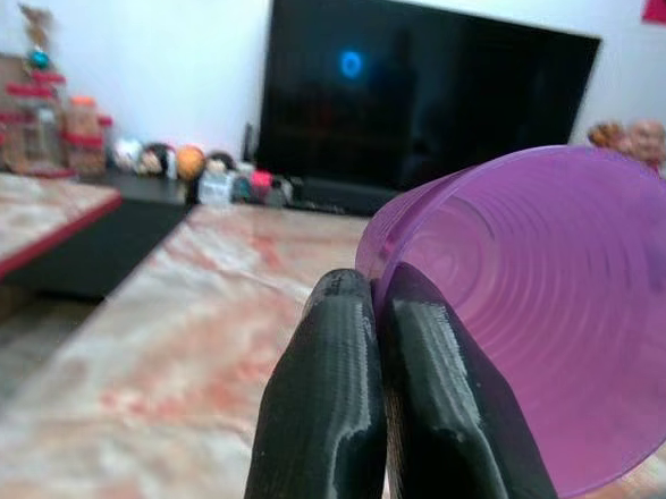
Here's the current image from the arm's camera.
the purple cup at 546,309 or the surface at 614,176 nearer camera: The surface at 614,176
